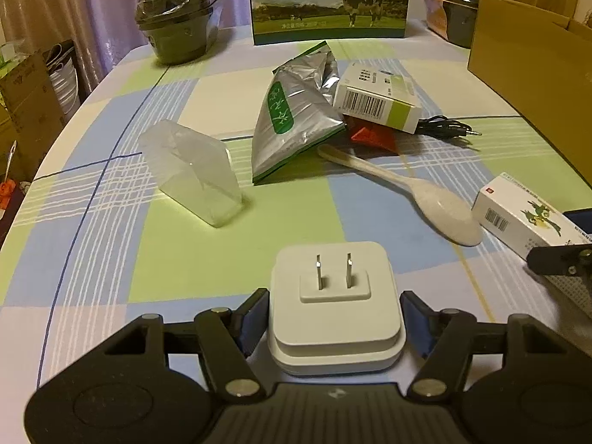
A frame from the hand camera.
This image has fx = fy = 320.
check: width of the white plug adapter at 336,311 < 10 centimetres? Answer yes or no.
Yes
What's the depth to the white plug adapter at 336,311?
About 135 millimetres
